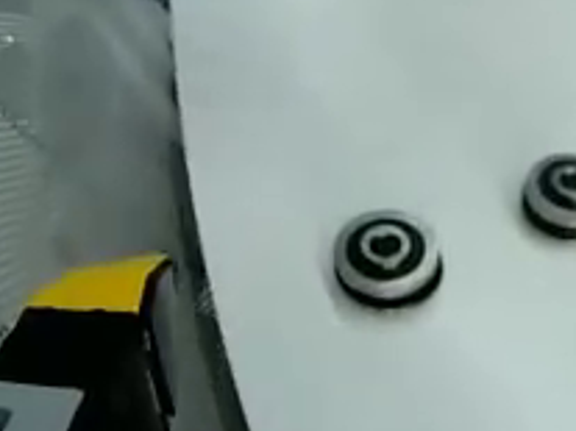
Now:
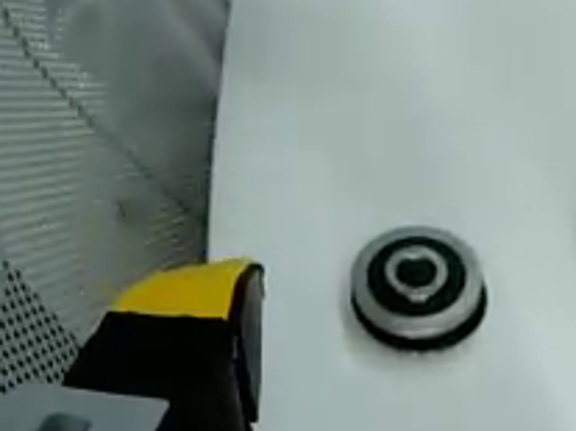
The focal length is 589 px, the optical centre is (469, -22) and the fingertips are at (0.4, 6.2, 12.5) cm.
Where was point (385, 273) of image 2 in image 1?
[361, 248]
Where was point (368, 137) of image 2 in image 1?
[316, 139]
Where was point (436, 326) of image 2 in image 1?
[405, 287]
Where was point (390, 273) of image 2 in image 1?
[365, 248]
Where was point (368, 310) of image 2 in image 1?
[349, 278]
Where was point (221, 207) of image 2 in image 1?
[200, 212]
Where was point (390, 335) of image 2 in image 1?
[369, 296]
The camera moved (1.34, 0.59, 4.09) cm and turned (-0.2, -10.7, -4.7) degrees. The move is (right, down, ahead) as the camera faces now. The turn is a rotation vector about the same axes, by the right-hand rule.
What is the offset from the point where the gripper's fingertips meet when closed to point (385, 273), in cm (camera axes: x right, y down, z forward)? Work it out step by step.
Match in image 1: (361, 248)
Lens distortion: too large to triangulate
Depth ≈ 16.8 cm
Right of the camera ≈ -2.6 cm
Down from the camera ≈ 9.3 cm
Offset = (right, down, depth) - fingertips = (-2.6, 9.3, 16.8) - (0.4, 6.2, 12.5) = (-3.0, 3.1, 4.3) cm
Would the fingertips close on that exact spot? no
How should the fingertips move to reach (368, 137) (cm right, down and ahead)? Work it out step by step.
Match in image 1: (316, 139)
Lens distortion: too large to triangulate
Depth ≈ 24.8 cm
Right of the camera ≈ -4.4 cm
Down from the camera ≈ 6.9 cm
Offset = (right, down, depth) - fingertips = (-4.4, 6.9, 24.8) - (0.4, 6.2, 12.5) = (-4.8, 0.7, 12.3) cm
Would the fingertips close on that exact spot? no
